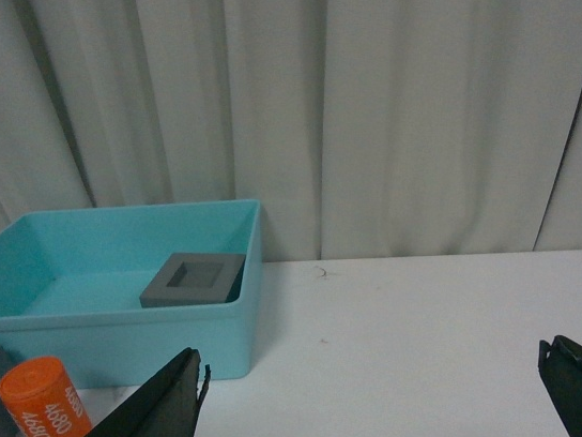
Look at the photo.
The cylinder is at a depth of 32.5 centimetres.
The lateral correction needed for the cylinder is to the left.
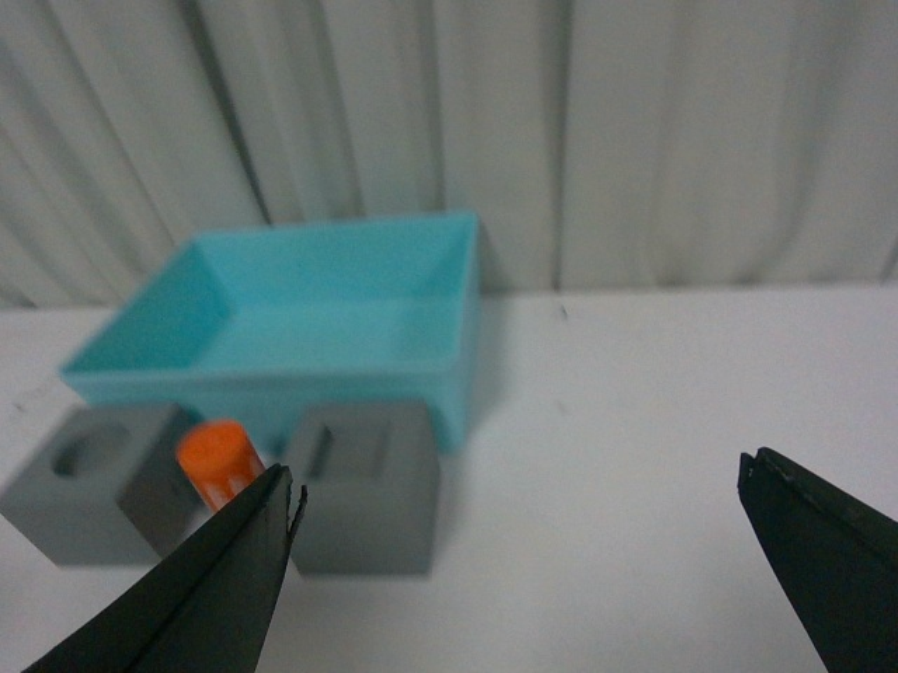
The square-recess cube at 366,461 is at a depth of 36.5 centimetres.
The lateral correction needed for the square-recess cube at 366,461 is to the left.
